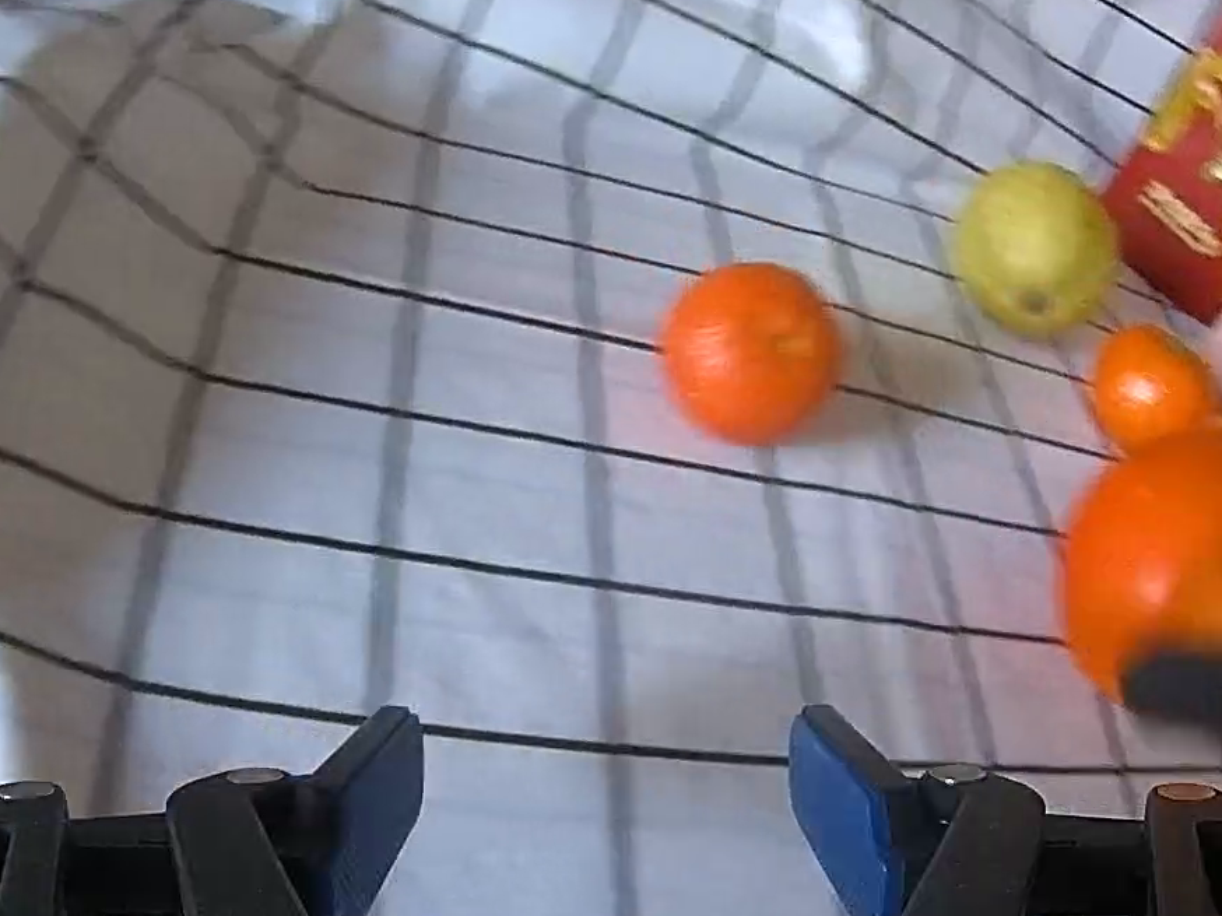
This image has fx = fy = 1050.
Asked to hand over the right-hand one of the two as seen in the picture, which would you give, the big orange at pixel (750, 336) or the yellow-green fruit at pixel (1029, 242)? -> The yellow-green fruit.
Switching this landscape shot to portrait by rotating it 90 degrees to the left, is the yellow-green fruit at pixel (1029, 242) below or above the big orange at pixel (750, 336)? -> Above.
